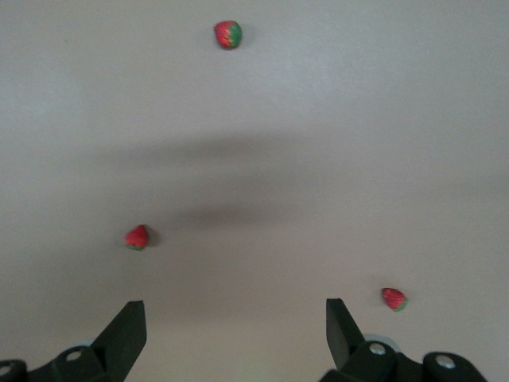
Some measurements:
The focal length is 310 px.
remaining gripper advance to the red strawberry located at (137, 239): 11 in
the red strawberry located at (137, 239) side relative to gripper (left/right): Left
